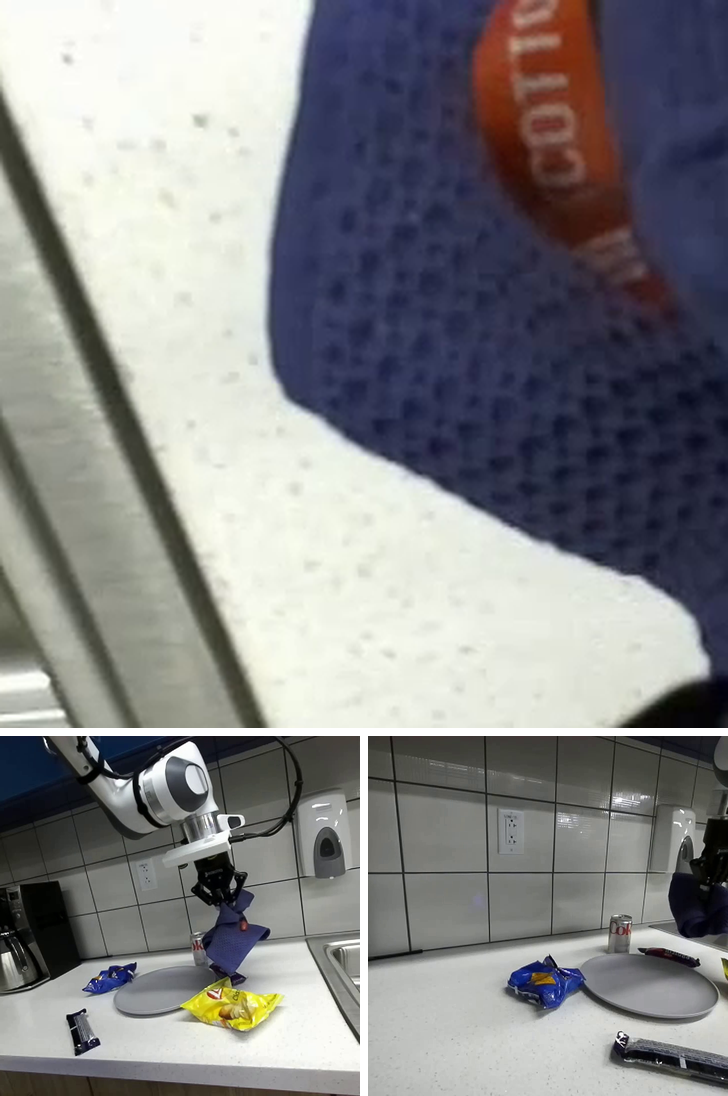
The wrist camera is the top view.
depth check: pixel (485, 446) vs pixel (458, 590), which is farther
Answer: Pixel (458, 590).
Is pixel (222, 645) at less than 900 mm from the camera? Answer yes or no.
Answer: Yes.
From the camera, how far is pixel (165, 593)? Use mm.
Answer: 403 mm.
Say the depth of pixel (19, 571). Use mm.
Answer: 414 mm.
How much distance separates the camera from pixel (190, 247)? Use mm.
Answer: 360 mm.
